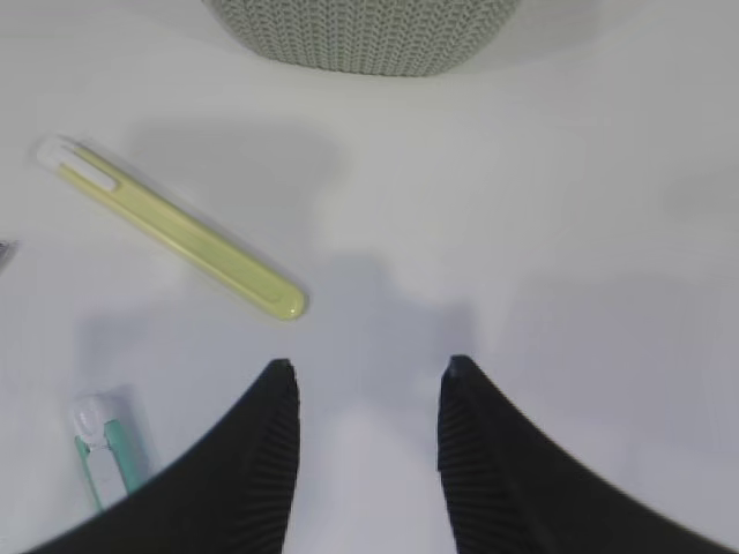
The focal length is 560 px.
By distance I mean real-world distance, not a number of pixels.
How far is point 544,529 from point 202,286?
19.8 centimetres

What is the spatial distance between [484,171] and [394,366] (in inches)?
3.93

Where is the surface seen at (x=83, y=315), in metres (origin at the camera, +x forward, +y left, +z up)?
(0.231, 0.117, -0.025)

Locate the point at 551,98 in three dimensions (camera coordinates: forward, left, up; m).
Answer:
(0.278, -0.087, 0.076)

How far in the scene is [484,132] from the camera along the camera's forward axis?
27.0 centimetres

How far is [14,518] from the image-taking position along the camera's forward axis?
8.23 inches

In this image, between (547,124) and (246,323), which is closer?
(246,323)

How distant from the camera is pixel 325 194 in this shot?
0.836 feet

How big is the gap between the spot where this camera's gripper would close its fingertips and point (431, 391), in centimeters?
11.9

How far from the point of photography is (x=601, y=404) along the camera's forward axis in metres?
0.237

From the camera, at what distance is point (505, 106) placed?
10.82 inches

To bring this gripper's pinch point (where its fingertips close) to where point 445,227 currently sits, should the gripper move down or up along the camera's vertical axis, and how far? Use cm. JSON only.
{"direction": "up", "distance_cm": 3.7}

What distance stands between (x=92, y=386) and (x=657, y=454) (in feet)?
0.748

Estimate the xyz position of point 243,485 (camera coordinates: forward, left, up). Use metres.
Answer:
(0.072, 0.016, -0.029)

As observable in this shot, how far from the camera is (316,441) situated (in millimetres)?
225

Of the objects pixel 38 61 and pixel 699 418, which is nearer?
pixel 699 418

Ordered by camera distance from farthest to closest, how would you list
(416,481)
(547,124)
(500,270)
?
(547,124)
(500,270)
(416,481)

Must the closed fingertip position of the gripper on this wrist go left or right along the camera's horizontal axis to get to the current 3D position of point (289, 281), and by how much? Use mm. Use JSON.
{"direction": "left", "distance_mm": 34}

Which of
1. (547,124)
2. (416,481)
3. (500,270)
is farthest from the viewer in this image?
(547,124)

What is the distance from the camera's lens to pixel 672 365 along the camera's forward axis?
0.801 feet

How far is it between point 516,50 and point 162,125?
6.87 inches

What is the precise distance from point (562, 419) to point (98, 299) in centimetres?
19.7

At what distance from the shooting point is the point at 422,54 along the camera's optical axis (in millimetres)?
245

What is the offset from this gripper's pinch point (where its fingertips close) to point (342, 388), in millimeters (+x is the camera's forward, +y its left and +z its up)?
(110, 11, -29)

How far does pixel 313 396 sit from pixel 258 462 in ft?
0.502

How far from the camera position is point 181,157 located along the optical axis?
0.254 metres

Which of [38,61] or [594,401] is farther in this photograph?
[38,61]
